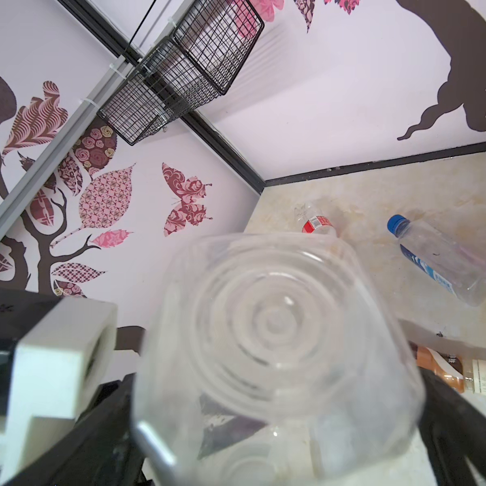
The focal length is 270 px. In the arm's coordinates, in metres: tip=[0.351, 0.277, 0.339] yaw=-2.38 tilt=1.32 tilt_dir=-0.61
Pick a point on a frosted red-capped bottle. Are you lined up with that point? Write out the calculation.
Frosted red-capped bottle: pixel (314, 223)
Where the gripper would land, going straight down: (480, 481)
Error right in the picture ≈ -0.112 m
Error up in the picture ≈ 0.358 m
Picture right, in the arm's axes = (cos(yaw), sin(yaw)) = (cos(-2.38), sin(-2.38)) = (-0.724, -0.690)
Picture up, in the arm's axes = (-sin(yaw), cos(yaw)) = (0.690, -0.724)
Move = error right × picture right + error up × picture up = -0.112 × (-0.724, -0.690) + 0.358 × (0.690, -0.724) = (0.328, -0.182) m
New position = tip + move = (0.351, 0.277) + (0.328, -0.182) = (0.679, 0.095) m
Length of the move = √(0.328² + (-0.182)²) = 0.375 m
Lined up (within 0.02 m)? 0.375 ≥ 0.02, so no
